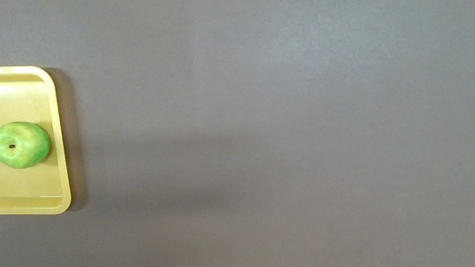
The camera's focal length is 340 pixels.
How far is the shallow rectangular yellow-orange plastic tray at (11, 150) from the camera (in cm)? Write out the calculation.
Physical size ≈ 26.7 cm
Endpoints: (11, 67), (11, 213)
Size in the image = 213 - 67 = 146 px
Depth = focal length · physical size / size in the image = 340 · 26.7 / 146 = 62.2 cm
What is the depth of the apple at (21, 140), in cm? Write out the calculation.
Physical size ≈ 7.7 cm
Endpoints: (21, 122), (21, 168)
Size in the image = 168 - 122 = 46 px
Depth = focal length · physical size / size in the image = 340 · 7.7 / 46 = 56.9 cm
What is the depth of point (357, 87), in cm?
56.9
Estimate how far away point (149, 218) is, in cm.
65.5
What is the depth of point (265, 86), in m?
0.578
